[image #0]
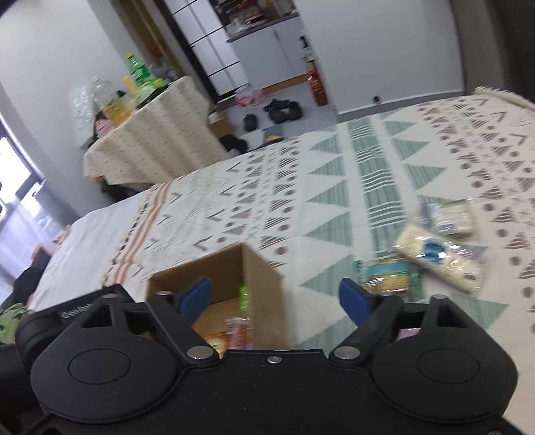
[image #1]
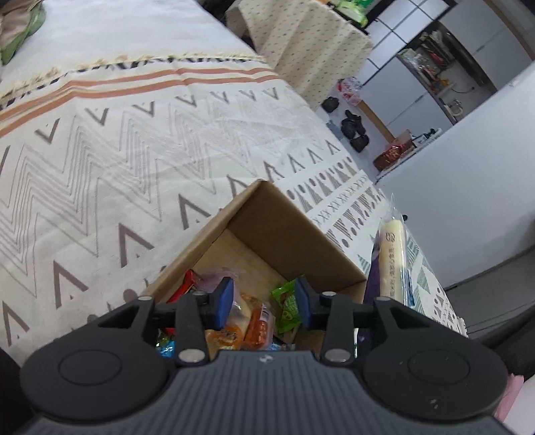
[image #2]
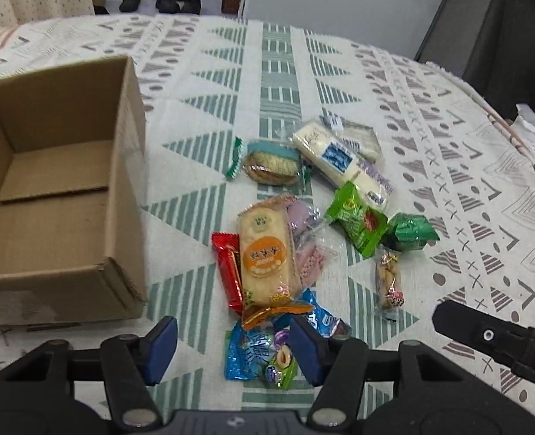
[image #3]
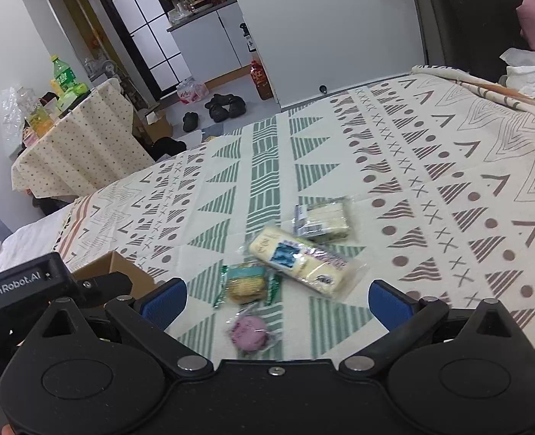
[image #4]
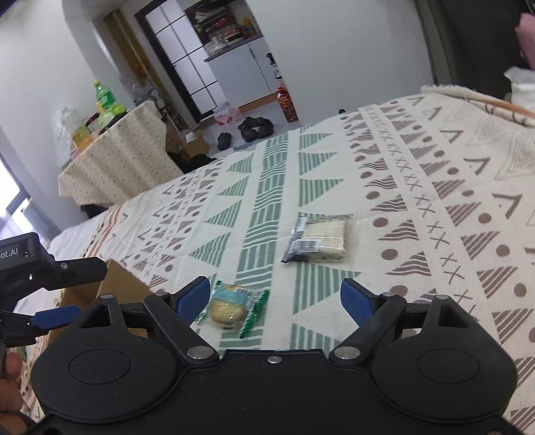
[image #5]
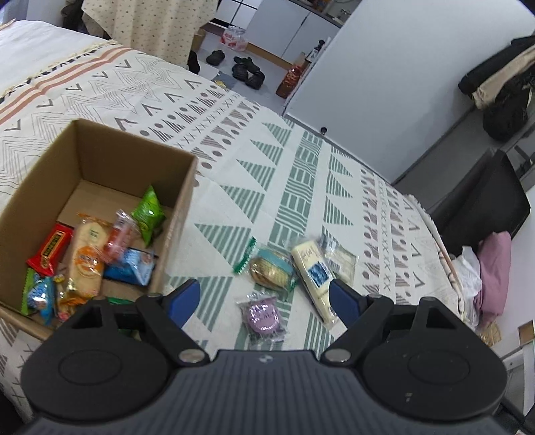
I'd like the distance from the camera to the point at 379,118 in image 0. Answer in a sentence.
The estimated depth of the point at 379,118 in image 0 from the camera is 0.498 meters.
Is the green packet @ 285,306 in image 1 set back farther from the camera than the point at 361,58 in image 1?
no
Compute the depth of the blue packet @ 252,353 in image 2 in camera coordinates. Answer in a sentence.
The range from the camera to the blue packet @ 252,353 in image 2 is 0.195 meters.
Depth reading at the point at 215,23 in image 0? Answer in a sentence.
The estimated depth of the point at 215,23 in image 0 from the camera is 2.217 meters.
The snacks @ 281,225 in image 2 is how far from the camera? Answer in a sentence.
The z-distance from the camera to the snacks @ 281,225 in image 2 is 0.231 meters.
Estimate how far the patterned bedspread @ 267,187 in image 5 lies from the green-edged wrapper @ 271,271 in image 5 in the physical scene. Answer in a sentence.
The vector from the green-edged wrapper @ 271,271 in image 5 to the patterned bedspread @ 267,187 in image 5 has a length of 0.166 meters.
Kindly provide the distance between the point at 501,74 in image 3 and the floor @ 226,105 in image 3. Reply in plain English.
Straight-line distance, the point at 501,74 in image 3 to the floor @ 226,105 in image 3: 1.796 meters.
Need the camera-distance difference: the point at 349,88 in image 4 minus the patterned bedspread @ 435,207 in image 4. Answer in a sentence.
The depth offset of the point at 349,88 in image 4 relative to the patterned bedspread @ 435,207 in image 4 is 1.041 meters.
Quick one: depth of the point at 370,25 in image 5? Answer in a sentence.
Looking through the camera, the point at 370,25 in image 5 is about 0.977 meters away.
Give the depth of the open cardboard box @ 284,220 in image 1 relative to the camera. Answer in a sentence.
Seen from the camera, the open cardboard box @ 284,220 in image 1 lies at a depth of 0.235 meters.
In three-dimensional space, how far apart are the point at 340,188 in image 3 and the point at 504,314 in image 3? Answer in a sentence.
A string stretched from the point at 340,188 in image 3 to the point at 504,314 in image 3 would measure 0.326 meters.
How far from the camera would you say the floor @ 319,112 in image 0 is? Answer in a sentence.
The camera's distance to the floor @ 319,112 in image 0 comes out to 1.645 meters.
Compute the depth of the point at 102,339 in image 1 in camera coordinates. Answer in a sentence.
The point at 102,339 in image 1 is at a depth of 0.057 meters.
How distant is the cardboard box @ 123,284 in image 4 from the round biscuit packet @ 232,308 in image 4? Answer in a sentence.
The actual distance between the round biscuit packet @ 232,308 in image 4 and the cardboard box @ 123,284 in image 4 is close to 0.143 meters.
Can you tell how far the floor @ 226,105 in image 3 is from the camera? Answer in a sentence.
Judging by eye, the floor @ 226,105 in image 3 is 1.922 meters from the camera.
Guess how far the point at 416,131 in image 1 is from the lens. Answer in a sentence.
In camera coordinates, the point at 416,131 in image 1 has a depth of 2.032 meters.
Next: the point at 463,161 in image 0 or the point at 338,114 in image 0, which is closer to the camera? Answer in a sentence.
Between the point at 463,161 in image 0 and the point at 338,114 in image 0, the one closer to the camera is the point at 463,161 in image 0.
